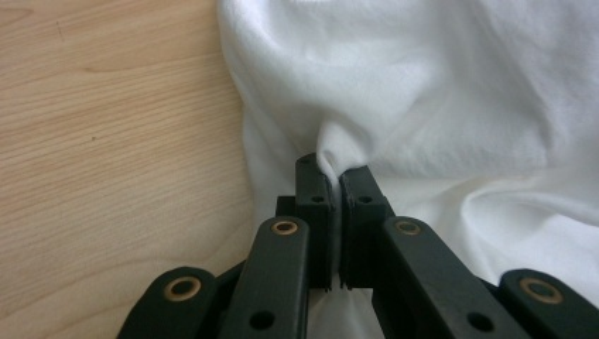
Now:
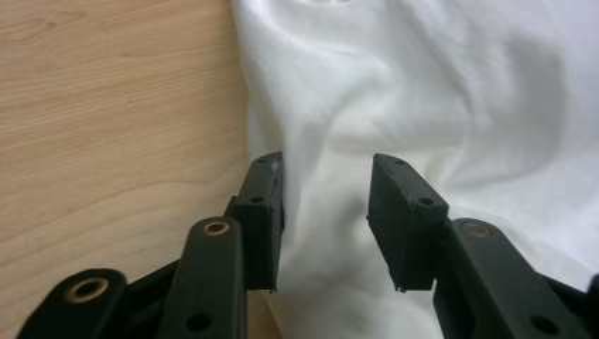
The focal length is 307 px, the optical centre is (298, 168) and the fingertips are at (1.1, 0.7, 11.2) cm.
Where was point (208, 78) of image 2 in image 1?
[198, 101]
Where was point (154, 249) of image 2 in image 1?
out of view
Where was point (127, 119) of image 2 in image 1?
[90, 165]
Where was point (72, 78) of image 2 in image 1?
[14, 105]
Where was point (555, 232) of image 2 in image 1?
out of view
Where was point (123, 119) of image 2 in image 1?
[84, 165]
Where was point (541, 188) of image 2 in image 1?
out of view
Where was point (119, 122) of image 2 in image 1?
[78, 170]
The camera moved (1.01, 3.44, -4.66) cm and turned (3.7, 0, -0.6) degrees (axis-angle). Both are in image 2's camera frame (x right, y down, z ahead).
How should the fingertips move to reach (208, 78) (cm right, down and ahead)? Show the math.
Match in image 1: (198, 101)
Lens distortion: small
Corrected for the turn = (198, 101) rotated by (-3.7, 0, 0.6) degrees = (200, 120)
Shift in y = 120 - 78 = 42 px
Pixels from centre = 120 - 168 = -48 px
Depth = (focal length * move down - pixels from centre * move ahead) / shift = (307 * 3.44 - (-48) * (-4.66)) / 42 = (1056.08 - 223.68) / 42 = 832.4 / 42 = 19.8 cm
Right of the camera = (x - centre x) * depth / focal length = (208 - 298) * 19.8 / 307 = -5.8 cm
Down from the camera = (y - centre y) * depth / focal length = (78 - 168) * 19.8 / 307 = -5.8 cm
From the fingertips = (right, down, depth) - fingertips = (-5.8, -5.8, 19.8) - (1.1, 0.7, 11.2) = (-6.9, -6.5, 8.6) cm
Between the fingers? no
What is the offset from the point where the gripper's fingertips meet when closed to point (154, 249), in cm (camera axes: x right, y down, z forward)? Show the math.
Match in image 1: out of view, so can't triangulate
Estimated depth ≈ 14.1 cm
Right of the camera = (x - centre x) * depth / focal length = (154 - 298) * 14.1 / 307 = -6.6 cm
Down from the camera = (y - centre y) * depth / focal length = (249 - 168) * 14.1 / 307 = 3.7 cm
From the fingertips = (right, down, depth) - fingertips = (-6.6, 3.7, 14.1) - (1.1, 0.7, 11.2) = (-7.7, 3.0, 2.9) cm
Between the fingers? no
